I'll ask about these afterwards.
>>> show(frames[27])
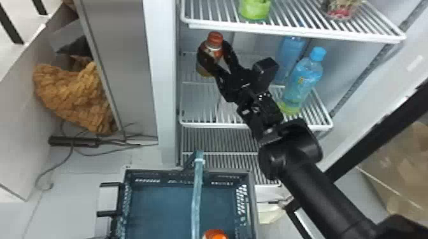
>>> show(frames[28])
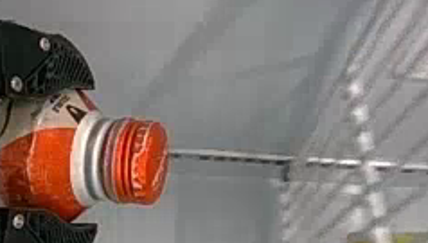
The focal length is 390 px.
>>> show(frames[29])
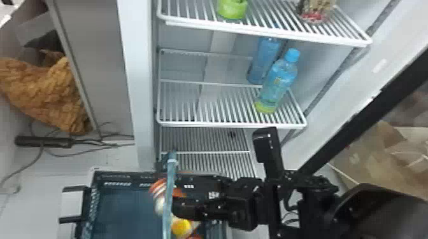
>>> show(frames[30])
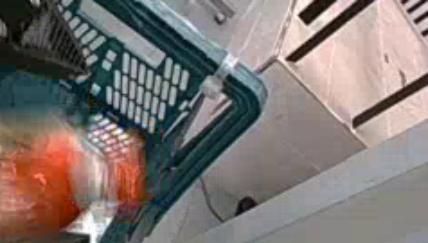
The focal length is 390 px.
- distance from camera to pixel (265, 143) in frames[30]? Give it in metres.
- approx. 1.197 m
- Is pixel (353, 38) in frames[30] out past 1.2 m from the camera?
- yes
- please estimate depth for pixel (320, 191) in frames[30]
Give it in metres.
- approx. 0.274 m
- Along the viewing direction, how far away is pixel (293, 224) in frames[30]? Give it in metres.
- approx. 0.277 m
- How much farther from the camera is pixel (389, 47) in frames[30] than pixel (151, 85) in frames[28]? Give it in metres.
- 1.596 m
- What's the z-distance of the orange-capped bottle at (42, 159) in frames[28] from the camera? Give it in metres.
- approx. 0.145 m
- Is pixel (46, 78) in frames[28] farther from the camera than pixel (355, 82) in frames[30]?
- no
